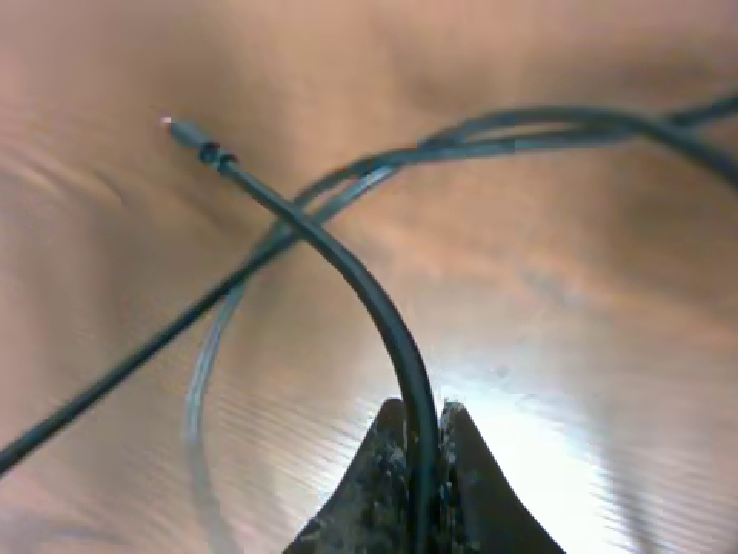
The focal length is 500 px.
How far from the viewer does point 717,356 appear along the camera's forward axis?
0.571ft

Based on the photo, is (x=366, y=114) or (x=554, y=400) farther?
(x=366, y=114)

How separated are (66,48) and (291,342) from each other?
26.7 centimetres

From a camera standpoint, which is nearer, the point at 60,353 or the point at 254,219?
the point at 254,219

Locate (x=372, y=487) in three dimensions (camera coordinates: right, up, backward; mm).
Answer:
(1, -28, -67)

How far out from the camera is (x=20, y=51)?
0.375 metres

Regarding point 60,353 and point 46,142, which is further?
point 46,142

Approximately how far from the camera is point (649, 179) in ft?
0.618

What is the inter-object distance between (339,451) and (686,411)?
5.94 inches

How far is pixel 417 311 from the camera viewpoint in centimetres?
22.8

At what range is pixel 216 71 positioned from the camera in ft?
0.959

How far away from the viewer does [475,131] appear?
22.2 cm

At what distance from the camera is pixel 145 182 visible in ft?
1.017

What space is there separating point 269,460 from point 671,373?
0.190m

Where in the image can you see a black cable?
(363, 293)

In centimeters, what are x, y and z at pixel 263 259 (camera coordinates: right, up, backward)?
(-5.4, 0.9, -26.7)

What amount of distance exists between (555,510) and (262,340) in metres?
0.159

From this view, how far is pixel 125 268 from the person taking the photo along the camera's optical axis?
312mm
